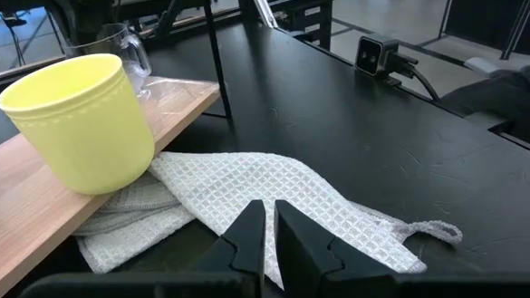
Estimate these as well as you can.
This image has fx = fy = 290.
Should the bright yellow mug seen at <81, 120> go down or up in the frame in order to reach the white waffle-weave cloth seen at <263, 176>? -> down
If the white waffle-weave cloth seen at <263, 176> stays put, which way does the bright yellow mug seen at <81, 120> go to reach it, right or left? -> right
